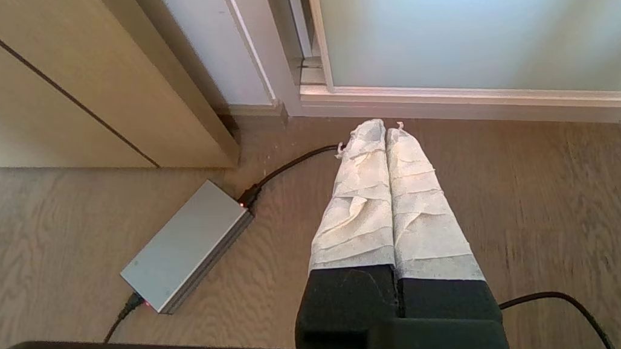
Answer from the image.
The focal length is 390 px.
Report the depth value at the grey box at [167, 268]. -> Relative to the camera, the grey box at [167, 268] sits at a depth of 65.5 cm.
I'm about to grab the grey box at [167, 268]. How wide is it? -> In reality, the grey box at [167, 268] is 11.1 cm wide.
